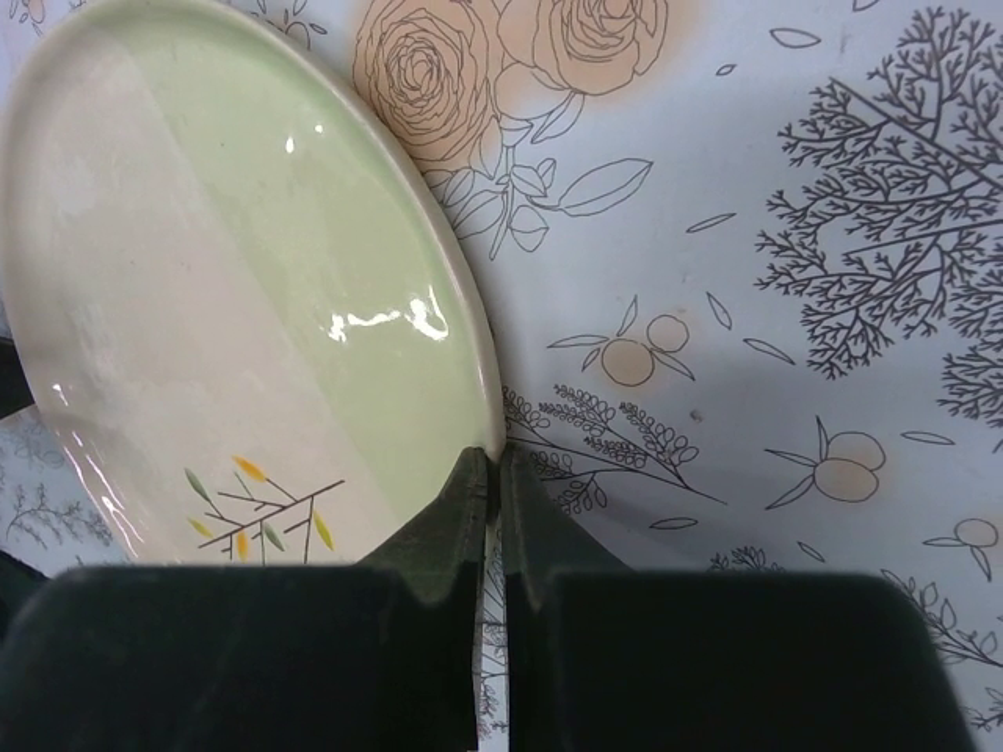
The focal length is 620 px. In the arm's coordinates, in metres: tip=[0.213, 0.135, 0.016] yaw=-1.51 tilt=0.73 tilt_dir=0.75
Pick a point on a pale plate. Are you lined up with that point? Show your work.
Pale plate: pixel (248, 321)
Where the gripper would land if lowered straight down: (503, 456)
Offset right in the picture ≈ -0.081 m
Offset up in the picture ≈ 0.026 m
Picture right, in the arm's axes = (cos(yaw), sin(yaw)) = (cos(-1.51), sin(-1.51)) = (0.061, -0.998)
Picture up, in the arm's axes = (-sin(yaw), cos(yaw)) = (0.998, 0.061)
Move = offset right × picture right + offset up × picture up = -0.081 × (0.061, -0.998) + 0.026 × (0.998, 0.061) = (0.021, 0.082) m
Goal = tip + move = (0.213, 0.135) + (0.021, 0.082) = (0.234, 0.217) m
Length of the move = √(0.021² + 0.082²) = 0.085 m
Lined up (within 0.02 m)? 0.085 ≥ 0.02, so no
